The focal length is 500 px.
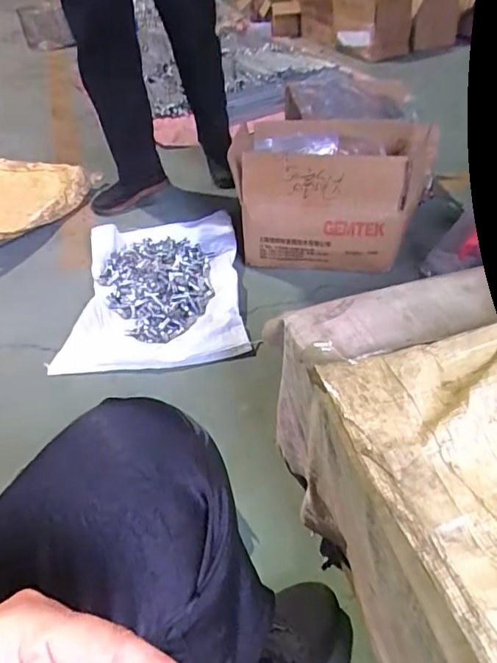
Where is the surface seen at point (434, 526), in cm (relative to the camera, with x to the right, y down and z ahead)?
(13.6, 14.3, 36.2)

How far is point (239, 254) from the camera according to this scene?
1169 mm

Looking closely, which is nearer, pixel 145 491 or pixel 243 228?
pixel 145 491

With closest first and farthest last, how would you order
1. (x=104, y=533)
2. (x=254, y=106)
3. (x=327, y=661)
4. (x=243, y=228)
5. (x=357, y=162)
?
1. (x=104, y=533)
2. (x=327, y=661)
3. (x=357, y=162)
4. (x=243, y=228)
5. (x=254, y=106)

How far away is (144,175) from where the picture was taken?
152.5 cm

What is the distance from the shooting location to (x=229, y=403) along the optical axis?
2.948 ft

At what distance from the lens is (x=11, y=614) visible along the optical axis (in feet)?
0.603

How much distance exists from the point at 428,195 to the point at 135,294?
0.857m

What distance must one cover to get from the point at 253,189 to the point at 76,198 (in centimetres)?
68.2

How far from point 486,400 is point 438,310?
0.532 ft

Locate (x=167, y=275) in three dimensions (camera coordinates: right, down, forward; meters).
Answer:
(-0.183, -0.128, 1.125)

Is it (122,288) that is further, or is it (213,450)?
(122,288)

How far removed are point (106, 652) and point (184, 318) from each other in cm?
88.8

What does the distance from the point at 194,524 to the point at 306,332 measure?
0.293m

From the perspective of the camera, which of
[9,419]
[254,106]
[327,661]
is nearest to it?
[327,661]

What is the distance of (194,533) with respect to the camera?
1.023 feet

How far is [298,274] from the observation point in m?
1.178

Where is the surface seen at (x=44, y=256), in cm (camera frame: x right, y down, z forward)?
(-53.1, -19.6, 129.3)

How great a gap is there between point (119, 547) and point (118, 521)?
0.015m

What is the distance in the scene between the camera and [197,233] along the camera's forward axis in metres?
1.311

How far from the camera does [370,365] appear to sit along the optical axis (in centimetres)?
49.0

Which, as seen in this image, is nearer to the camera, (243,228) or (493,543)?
(493,543)

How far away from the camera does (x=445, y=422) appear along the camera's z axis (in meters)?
0.415
